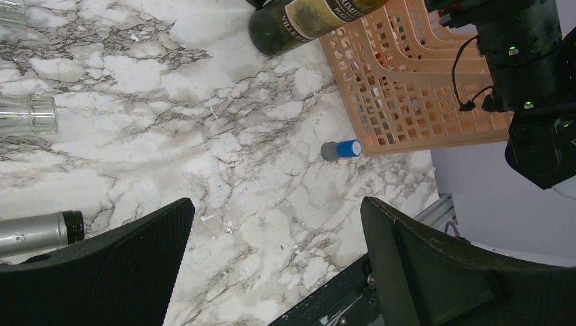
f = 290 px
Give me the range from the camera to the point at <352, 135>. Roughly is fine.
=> Approximately 56 cm
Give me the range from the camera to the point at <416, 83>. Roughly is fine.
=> Approximately 44 cm
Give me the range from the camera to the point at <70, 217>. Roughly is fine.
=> Approximately 23 cm
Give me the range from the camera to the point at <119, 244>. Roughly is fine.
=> Approximately 9 cm
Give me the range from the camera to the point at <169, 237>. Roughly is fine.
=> Approximately 12 cm
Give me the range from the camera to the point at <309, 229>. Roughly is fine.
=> Approximately 47 cm
